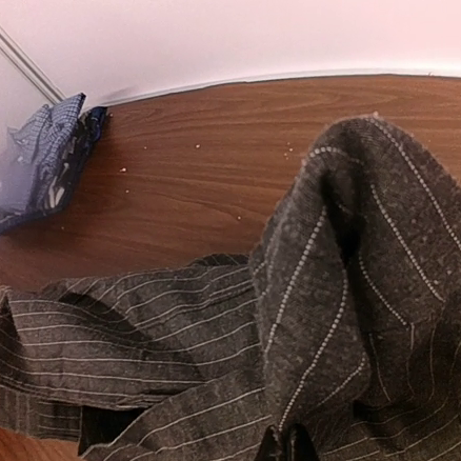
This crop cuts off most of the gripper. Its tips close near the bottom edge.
From the gripper's perspective, how far above or below its aim is the pinstriped cloth seen at (353, 331)? Tell me briefly.
Answer:
About 2.9 cm up.
Please report the left/right offset of the pinstriped cloth seen at (353, 331) from the gripper. Tell me briefly.
Answer:
Close to 1.8 cm right.
How far in the gripper's pointing direction does the pinstriped cloth seen at (353, 331) lie beyond the fingertips? Tell me briefly.
Answer:
1.5 cm along the approach axis.
